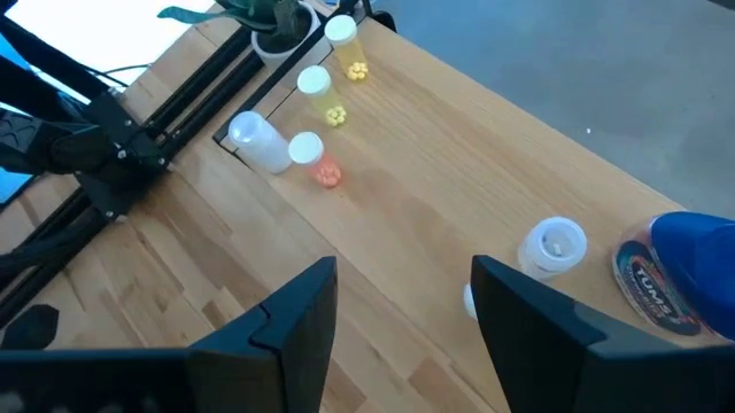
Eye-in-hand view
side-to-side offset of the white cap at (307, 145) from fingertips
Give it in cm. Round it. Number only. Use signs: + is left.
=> 6
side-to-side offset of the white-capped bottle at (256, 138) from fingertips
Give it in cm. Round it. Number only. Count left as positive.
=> 11
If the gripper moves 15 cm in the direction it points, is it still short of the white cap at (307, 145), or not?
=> yes
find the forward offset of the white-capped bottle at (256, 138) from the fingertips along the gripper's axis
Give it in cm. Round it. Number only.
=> 21
